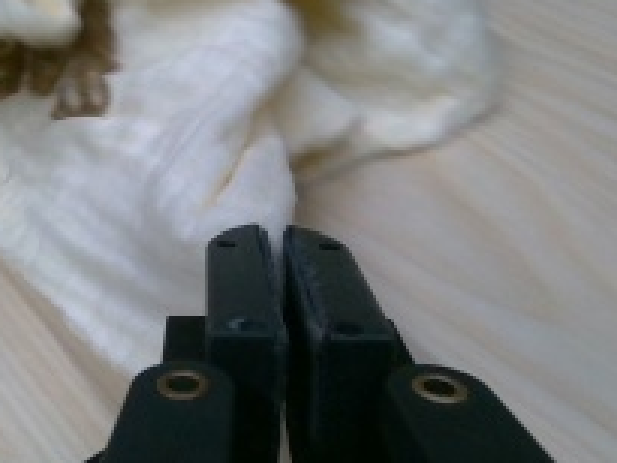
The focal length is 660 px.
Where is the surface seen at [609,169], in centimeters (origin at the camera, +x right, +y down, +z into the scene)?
(7.4, -1.5, 17.6)

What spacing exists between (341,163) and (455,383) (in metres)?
0.105

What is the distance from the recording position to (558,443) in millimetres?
138

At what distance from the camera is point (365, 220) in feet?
0.535

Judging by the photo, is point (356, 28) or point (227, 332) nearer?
point (227, 332)

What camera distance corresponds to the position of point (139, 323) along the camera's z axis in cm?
12.4

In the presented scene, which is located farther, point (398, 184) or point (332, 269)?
point (398, 184)

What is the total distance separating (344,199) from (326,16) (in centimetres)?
4.6

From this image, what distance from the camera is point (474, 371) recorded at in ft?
0.473

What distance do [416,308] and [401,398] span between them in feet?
0.275

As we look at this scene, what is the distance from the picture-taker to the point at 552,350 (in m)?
0.148

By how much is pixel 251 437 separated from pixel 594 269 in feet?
0.368

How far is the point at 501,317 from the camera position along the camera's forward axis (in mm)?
152

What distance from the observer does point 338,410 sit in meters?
0.074

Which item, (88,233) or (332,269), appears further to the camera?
(88,233)

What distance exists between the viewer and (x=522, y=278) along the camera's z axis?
0.517 ft

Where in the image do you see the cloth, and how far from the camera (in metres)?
(173, 154), 0.118 metres

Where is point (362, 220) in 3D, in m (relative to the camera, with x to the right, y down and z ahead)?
(0.012, -0.003, 0.163)
